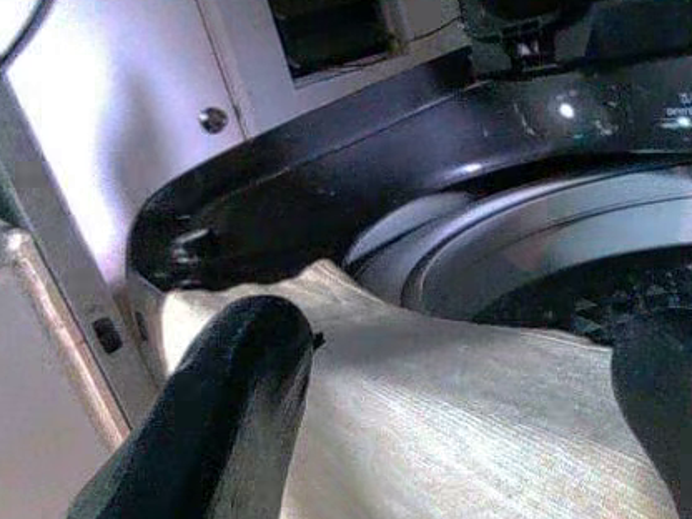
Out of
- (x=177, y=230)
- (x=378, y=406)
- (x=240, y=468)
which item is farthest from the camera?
(x=177, y=230)

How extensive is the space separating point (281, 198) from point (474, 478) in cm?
41.0

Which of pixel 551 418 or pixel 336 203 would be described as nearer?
pixel 551 418

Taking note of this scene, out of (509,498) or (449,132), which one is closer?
(509,498)

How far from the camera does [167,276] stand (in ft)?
1.34

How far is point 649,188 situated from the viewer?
1.946ft

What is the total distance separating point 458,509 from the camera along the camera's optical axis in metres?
0.16

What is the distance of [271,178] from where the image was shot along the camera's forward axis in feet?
1.77

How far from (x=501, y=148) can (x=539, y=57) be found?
0.295 ft

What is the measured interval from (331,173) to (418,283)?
0.385 ft

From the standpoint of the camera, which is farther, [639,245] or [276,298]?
[639,245]

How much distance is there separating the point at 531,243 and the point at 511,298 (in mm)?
56

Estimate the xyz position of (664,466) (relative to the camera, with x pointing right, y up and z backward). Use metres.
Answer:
(0.045, -0.029, -0.091)

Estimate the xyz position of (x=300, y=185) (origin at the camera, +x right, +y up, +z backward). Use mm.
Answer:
(-35, 59, -549)

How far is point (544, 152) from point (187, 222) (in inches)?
13.01

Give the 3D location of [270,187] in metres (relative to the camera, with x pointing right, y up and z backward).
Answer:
(-0.058, 0.056, -0.538)

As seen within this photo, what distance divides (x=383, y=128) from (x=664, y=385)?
52.0 centimetres

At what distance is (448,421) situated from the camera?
15.9 centimetres

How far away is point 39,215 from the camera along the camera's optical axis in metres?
0.54

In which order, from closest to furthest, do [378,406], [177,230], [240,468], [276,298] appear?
[240,468] → [276,298] → [378,406] → [177,230]

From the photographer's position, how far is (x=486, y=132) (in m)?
0.63

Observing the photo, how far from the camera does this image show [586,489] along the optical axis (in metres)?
0.12

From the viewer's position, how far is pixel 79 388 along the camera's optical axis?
1.857ft
